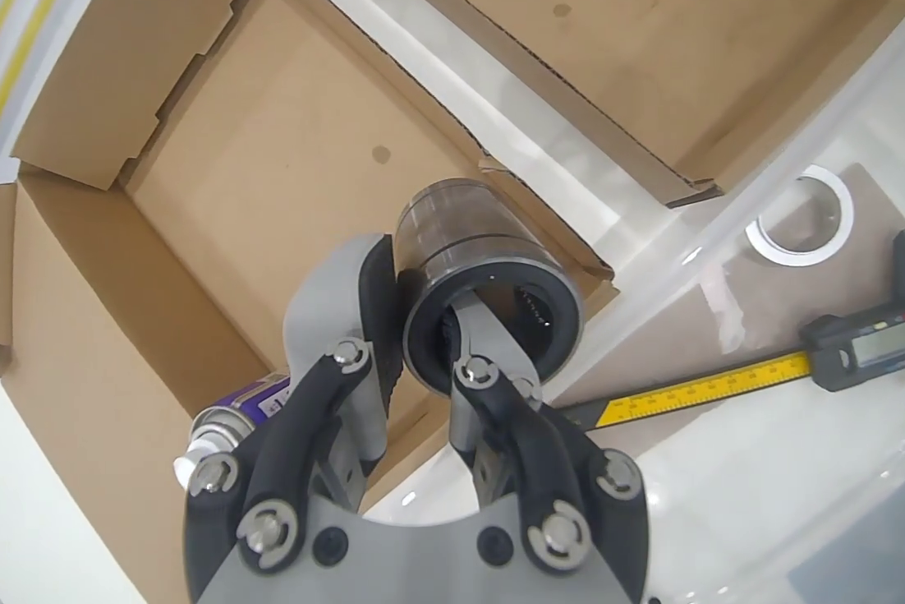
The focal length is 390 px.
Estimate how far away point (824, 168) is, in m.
0.183
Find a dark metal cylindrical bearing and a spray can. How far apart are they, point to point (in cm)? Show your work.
Dark metal cylindrical bearing: at (458, 240), depth ≈ 12.0 cm
Spray can: at (221, 426), depth ≈ 17.2 cm
Offset across the image ≈ 12.7 cm
Depth offset = 17.2 - 12.0 = 5.2 cm
Straight-line distance = √(offset across the image² + depth offset²) = √(12.7² + 5.2²) = 13.7 cm
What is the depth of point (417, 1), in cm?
23.6
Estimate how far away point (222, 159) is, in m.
0.279
